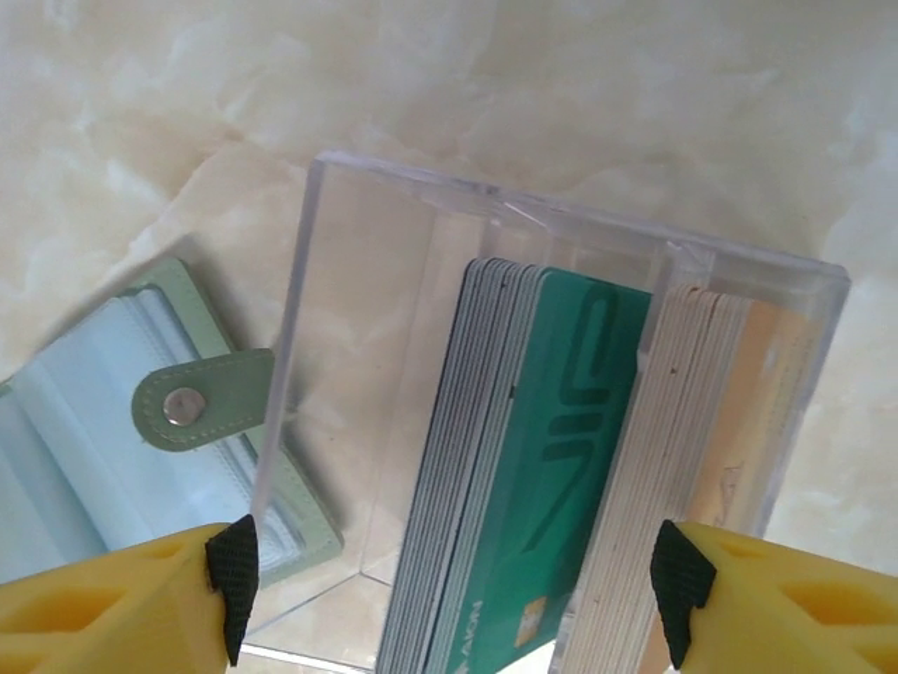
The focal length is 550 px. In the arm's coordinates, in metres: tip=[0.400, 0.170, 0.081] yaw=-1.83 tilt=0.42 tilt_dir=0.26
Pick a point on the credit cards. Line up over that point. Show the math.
Credit cards: pixel (561, 421)
Going straight down, the gripper lands at: (461, 533)
Error right in the picture ~ 0.017 m
Error up in the picture ~ 0.018 m
Picture right, in the arm's axes = (cos(yaw), sin(yaw)) = (cos(-1.83), sin(-1.83)) = (-0.256, -0.967)
Picture up, in the arm's axes = (-sin(yaw), cos(yaw)) = (0.967, -0.256)
Move = error right * picture right + error up * picture up = 0.017 * (-0.256, -0.967) + 0.018 * (0.967, -0.256) = (0.013, -0.021) m
New position = tip + move = (0.400, 0.170) + (0.013, -0.021) = (0.413, 0.149) m
Length of the move = sqrt(0.013**2 + (-0.021)**2) = 0.025 m
Lined up already (within 0.02 m)? 0.025 >= 0.02, so no
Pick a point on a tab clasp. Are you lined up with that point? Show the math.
Tab clasp: pixel (197, 405)
Going straight down, the gripper lands at: (461, 533)
Error right in the picture ~ -0.078 m
Error up in the picture ~ 0.014 m
Picture right, in the arm's axes = (cos(yaw), sin(yaw)) = (cos(-1.83), sin(-1.83)) = (-0.256, -0.967)
Picture up, in the arm's axes = (-sin(yaw), cos(yaw)) = (0.967, -0.256)
Move = error right * picture right + error up * picture up = -0.078 * (-0.256, -0.967) + 0.014 * (0.967, -0.256) = (0.034, 0.072) m
New position = tip + move = (0.400, 0.170) + (0.034, 0.072) = (0.434, 0.242) m
Length of the move = sqrt(0.034**2 + 0.072**2) = 0.080 m
Lined up (within 0.02 m)? 0.080 >= 0.02, so no
